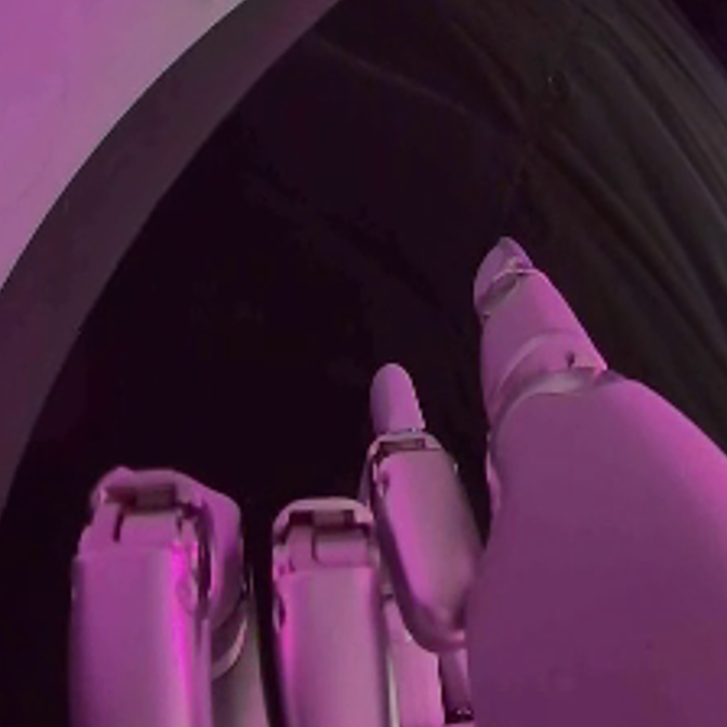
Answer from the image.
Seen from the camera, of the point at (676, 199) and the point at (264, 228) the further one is the point at (676, 199).
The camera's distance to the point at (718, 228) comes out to one hundred sixteen centimetres.
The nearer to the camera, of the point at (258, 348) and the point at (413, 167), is the point at (258, 348).
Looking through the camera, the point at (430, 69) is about eighty-three centimetres away.
